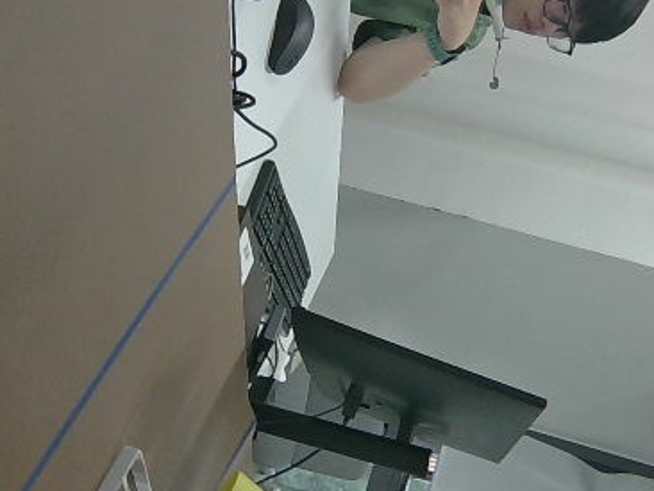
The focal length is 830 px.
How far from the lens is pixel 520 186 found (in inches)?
96.60

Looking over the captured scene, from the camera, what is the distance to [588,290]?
2.397 metres

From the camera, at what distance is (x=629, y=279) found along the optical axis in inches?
91.20

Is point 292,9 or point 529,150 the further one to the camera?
point 529,150

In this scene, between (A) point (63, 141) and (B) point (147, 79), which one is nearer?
(A) point (63, 141)

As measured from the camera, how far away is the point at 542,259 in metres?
2.377

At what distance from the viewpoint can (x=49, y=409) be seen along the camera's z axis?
1.805 feet

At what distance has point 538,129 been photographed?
2.508 metres

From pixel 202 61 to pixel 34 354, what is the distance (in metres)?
0.255

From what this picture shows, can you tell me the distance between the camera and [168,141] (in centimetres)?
61.8

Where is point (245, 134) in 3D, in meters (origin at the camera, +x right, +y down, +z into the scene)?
(-0.105, -0.144, 1.085)

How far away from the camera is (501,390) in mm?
943

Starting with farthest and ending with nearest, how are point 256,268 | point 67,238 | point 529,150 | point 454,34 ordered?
1. point 529,150
2. point 454,34
3. point 256,268
4. point 67,238

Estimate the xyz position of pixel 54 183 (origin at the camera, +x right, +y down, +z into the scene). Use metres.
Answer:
(-0.157, -0.036, 0.487)

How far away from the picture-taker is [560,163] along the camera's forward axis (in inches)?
99.35

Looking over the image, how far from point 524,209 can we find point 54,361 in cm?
200.5

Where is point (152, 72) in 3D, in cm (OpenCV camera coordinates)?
(-11.6, -11.6, 56.4)

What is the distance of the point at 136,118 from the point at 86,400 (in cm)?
20.4

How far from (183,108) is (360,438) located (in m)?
0.683

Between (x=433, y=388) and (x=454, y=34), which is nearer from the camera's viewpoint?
(x=433, y=388)

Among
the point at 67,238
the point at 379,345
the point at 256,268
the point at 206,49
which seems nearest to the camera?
the point at 67,238

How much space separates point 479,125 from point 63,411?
218.1 cm

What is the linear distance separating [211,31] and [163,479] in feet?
1.410
